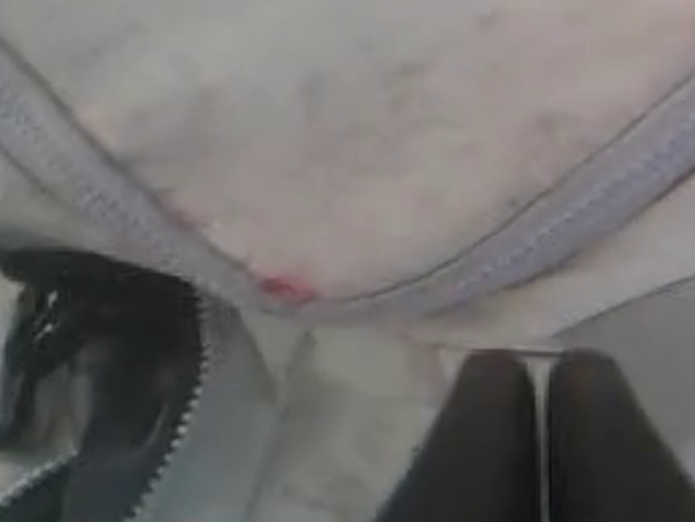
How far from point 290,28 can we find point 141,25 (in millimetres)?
32

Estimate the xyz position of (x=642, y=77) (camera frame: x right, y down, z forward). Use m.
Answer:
(0.060, -0.038, 0.268)

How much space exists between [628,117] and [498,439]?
178 millimetres

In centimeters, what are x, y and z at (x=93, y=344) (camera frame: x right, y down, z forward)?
(-6.4, 2.1, 35.6)

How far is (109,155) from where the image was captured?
28.6 centimetres

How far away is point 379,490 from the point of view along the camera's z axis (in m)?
0.348

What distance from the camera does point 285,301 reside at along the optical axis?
0.905ft

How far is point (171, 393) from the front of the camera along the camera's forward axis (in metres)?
0.345

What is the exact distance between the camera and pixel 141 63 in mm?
289

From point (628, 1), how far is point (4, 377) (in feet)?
0.618

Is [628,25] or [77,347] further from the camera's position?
[77,347]

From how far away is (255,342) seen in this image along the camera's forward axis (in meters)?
0.341

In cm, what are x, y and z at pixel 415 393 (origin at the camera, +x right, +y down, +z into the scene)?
(1.6, 3.1, 31.6)

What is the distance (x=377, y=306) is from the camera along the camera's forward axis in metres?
0.273

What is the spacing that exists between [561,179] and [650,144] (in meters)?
0.020

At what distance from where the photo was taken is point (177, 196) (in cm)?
28.2

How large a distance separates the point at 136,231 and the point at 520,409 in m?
0.189

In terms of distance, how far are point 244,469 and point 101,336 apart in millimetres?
50

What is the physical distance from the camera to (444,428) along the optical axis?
0.341ft
